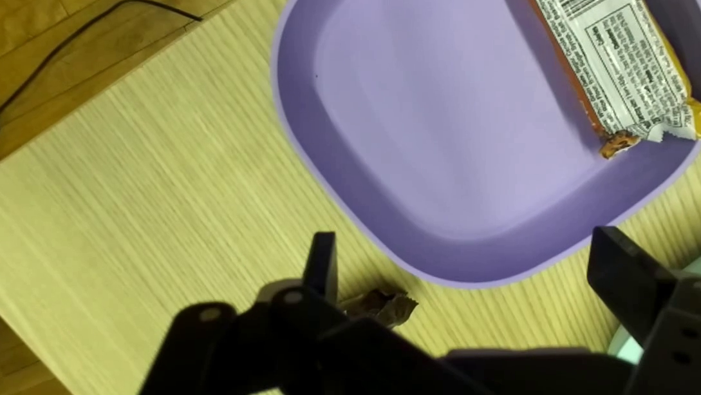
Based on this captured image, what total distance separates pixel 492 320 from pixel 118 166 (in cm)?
23.8

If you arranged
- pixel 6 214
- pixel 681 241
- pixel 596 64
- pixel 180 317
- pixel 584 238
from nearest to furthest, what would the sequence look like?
1. pixel 180 317
2. pixel 596 64
3. pixel 584 238
4. pixel 681 241
5. pixel 6 214

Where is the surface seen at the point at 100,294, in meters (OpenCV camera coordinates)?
(-0.157, 0.061, 0.305)

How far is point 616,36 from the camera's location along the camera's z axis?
0.197 m

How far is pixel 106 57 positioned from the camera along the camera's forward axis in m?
1.006

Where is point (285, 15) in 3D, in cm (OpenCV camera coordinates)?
(-2.9, -8.2, 21.2)

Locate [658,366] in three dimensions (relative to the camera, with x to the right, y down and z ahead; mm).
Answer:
(52, 28, 76)

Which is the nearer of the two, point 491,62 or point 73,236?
point 491,62

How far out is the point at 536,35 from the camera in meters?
0.231

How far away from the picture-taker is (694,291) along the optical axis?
10.6 centimetres

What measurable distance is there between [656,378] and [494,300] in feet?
0.694

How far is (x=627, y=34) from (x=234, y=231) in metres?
0.225

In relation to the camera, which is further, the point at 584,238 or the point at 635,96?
the point at 584,238

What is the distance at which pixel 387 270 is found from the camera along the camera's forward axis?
0.921ft

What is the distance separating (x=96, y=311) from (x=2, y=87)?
993 mm

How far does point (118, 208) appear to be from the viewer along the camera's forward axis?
11.22 inches

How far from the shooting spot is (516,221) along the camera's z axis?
26.1 centimetres

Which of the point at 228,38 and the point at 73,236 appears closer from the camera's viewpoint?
the point at 228,38

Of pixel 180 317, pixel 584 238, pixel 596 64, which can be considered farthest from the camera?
pixel 584 238

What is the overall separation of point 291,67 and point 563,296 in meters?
0.202

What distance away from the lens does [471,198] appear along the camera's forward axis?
10.24 inches

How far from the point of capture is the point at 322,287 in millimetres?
123

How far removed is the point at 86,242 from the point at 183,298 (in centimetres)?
6.6
